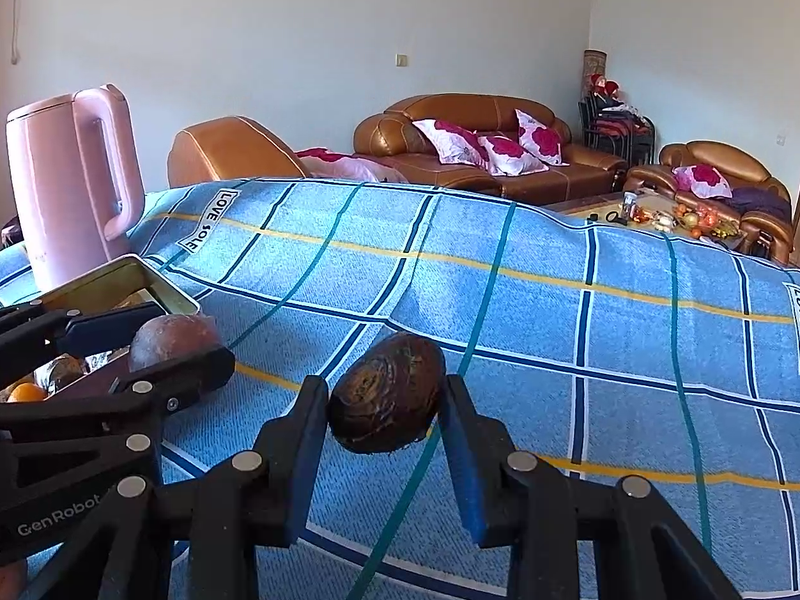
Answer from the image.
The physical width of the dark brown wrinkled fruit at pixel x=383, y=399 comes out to 0.030 m.
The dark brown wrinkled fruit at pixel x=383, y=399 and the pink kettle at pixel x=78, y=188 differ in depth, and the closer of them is the dark brown wrinkled fruit.
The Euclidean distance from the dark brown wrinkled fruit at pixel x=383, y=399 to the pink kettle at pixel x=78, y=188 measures 0.406 m.
